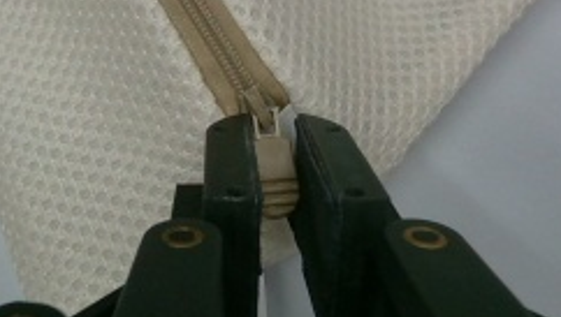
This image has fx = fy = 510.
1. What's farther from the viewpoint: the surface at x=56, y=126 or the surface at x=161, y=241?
The surface at x=56, y=126
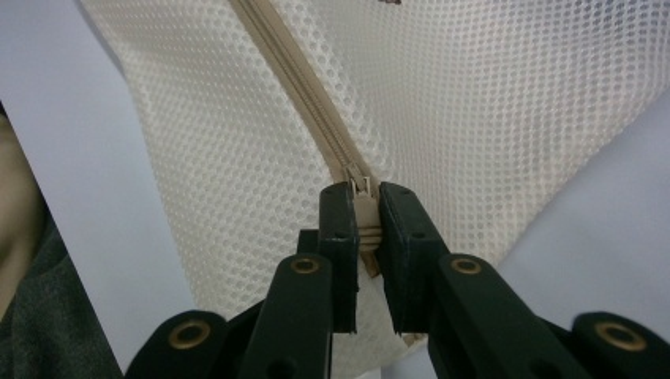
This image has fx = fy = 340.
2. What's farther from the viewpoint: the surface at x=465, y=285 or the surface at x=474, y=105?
The surface at x=474, y=105
